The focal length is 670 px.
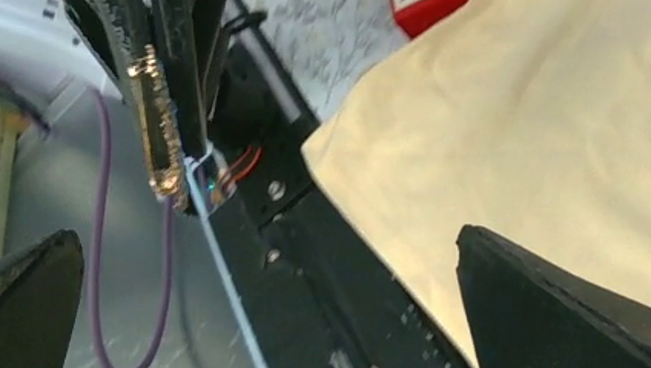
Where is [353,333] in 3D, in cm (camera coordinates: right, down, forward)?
(1.8, 10.3, 46.7)

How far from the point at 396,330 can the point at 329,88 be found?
217mm

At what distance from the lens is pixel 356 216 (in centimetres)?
49.5

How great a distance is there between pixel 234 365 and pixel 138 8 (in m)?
0.395

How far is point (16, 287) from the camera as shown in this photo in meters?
0.107

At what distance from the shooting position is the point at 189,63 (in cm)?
16.8

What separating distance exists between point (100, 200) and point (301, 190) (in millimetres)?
263

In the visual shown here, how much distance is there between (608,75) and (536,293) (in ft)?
1.202

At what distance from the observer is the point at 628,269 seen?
385 mm

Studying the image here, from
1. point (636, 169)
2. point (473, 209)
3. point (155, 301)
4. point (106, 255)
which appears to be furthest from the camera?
point (106, 255)

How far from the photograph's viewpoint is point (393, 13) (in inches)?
20.15

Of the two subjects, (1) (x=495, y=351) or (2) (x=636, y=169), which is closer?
(1) (x=495, y=351)

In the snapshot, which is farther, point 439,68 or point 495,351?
point 439,68

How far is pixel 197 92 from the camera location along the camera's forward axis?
0.172 m

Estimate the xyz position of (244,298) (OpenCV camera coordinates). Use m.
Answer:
(-0.065, 0.091, 0.528)

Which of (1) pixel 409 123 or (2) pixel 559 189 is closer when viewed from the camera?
(2) pixel 559 189

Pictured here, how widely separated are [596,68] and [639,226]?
10.9 centimetres

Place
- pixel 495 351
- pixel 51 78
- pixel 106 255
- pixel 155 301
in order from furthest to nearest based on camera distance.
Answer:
pixel 51 78 > pixel 106 255 > pixel 155 301 > pixel 495 351

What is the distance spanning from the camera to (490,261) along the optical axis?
0.422 feet

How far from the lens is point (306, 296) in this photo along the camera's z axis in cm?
49.6

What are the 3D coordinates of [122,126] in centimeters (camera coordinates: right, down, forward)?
(-22.5, -6.3, 71.4)

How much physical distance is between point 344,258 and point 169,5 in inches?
13.70

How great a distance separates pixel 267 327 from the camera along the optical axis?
1.657 ft
